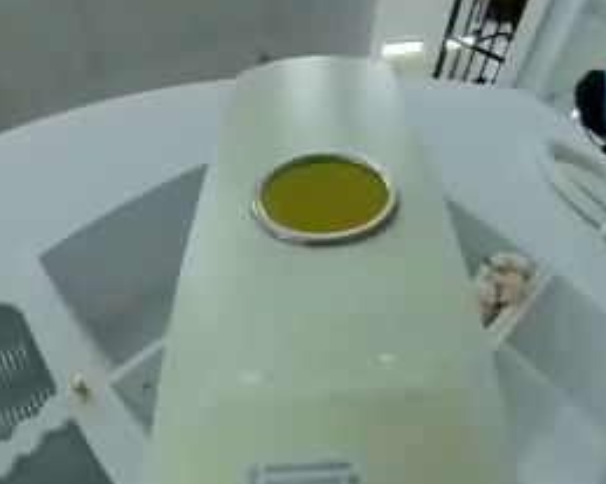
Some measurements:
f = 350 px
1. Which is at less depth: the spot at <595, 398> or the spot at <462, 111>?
the spot at <595, 398>
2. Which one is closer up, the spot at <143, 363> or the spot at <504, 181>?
the spot at <143, 363>
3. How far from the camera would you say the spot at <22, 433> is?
around 33.0 cm
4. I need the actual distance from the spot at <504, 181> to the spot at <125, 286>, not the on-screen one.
around 122.7 cm
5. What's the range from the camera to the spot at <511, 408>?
around 61.6 cm
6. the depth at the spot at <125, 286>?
around 72.2 cm
